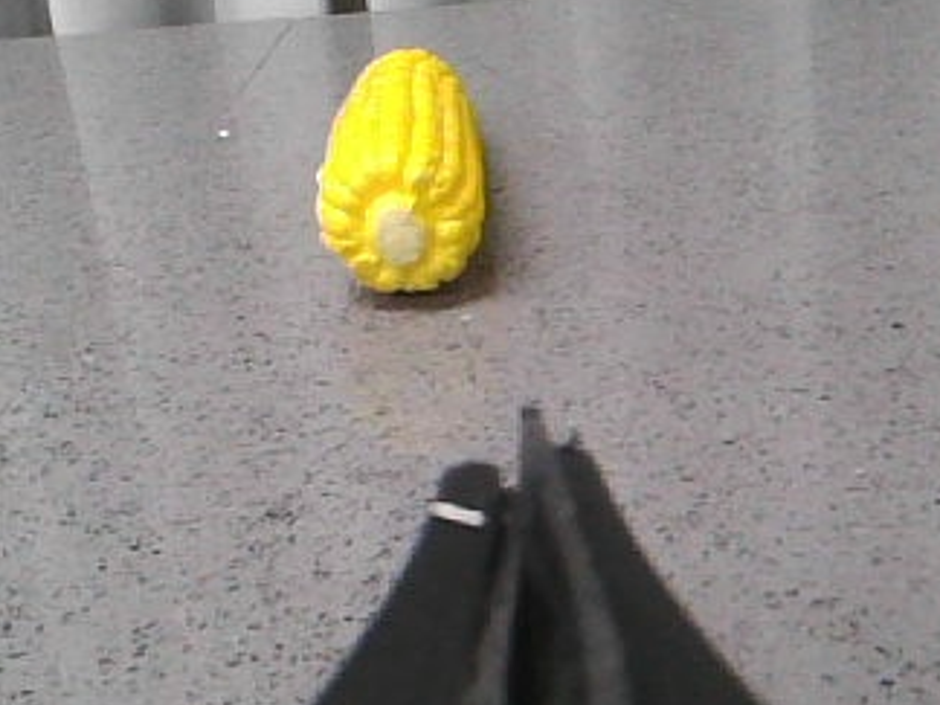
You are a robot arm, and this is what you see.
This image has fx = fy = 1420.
* **viewer distance to the corn:** 40.6 cm
* **the corn left/right of gripper:** Left
